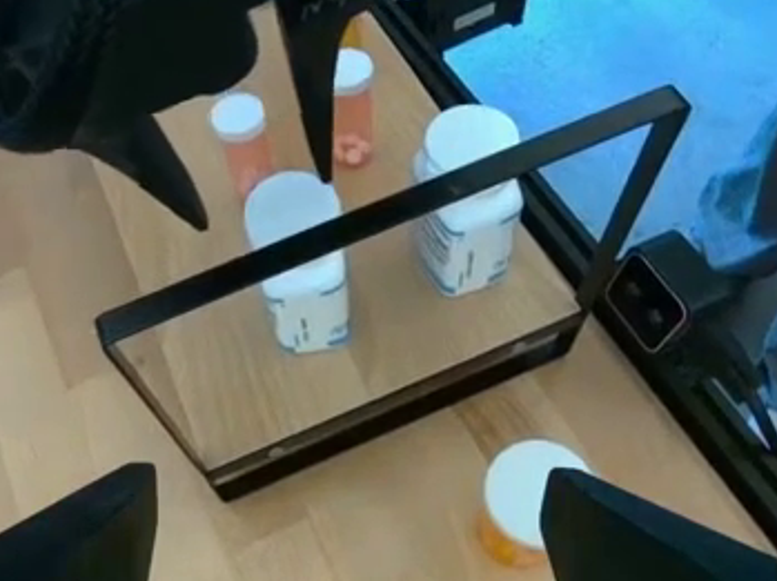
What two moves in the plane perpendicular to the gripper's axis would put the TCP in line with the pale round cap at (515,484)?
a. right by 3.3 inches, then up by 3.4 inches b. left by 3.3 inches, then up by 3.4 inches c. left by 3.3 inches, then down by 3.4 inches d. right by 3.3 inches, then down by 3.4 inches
d
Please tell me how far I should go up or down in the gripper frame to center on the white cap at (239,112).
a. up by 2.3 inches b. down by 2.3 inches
a
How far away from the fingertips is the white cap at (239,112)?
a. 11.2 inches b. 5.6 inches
a
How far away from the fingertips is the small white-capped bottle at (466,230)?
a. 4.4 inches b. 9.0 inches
b
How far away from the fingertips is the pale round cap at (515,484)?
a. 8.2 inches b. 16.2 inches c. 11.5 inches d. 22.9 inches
a
